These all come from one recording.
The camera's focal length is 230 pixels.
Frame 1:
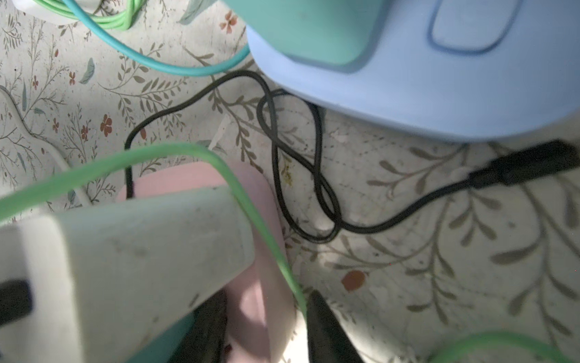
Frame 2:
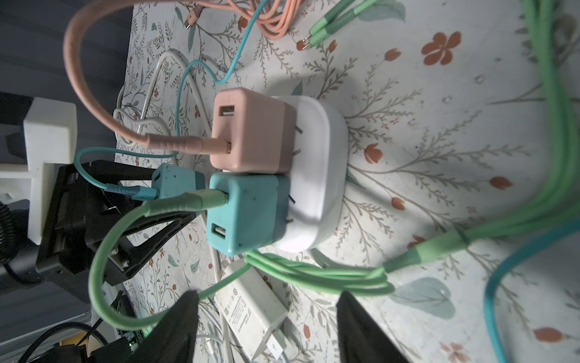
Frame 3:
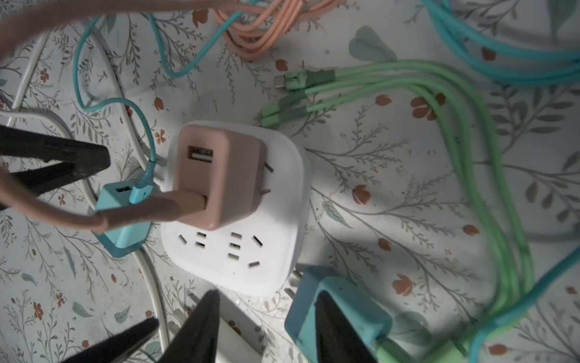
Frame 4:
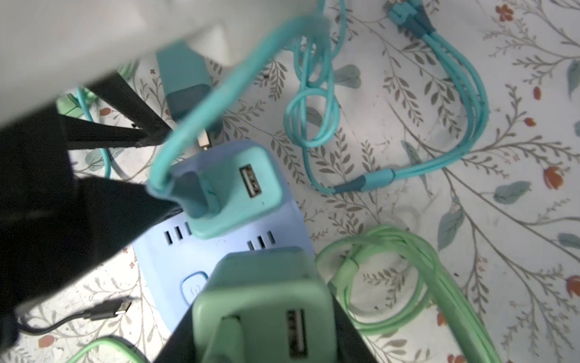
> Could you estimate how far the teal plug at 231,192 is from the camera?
9.1 centimeters
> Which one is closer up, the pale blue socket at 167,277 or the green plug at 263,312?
the green plug
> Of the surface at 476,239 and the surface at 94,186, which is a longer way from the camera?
the surface at 476,239
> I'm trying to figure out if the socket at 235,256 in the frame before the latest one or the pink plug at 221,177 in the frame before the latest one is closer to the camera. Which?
the pink plug
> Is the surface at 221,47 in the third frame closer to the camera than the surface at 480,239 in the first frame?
no
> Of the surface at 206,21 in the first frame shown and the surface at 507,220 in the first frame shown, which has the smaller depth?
the surface at 507,220 in the first frame shown
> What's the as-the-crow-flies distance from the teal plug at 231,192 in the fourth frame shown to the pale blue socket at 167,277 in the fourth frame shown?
7.4 centimeters
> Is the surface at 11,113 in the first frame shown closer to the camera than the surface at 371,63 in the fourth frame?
no
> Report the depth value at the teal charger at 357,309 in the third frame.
12.3 centimeters
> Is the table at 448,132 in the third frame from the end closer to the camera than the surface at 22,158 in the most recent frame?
no
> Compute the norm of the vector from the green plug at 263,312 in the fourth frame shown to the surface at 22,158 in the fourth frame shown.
6.8 centimeters
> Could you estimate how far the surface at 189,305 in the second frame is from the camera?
8.1 centimeters
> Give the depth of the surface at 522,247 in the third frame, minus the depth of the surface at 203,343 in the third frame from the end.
-14.0 centimeters
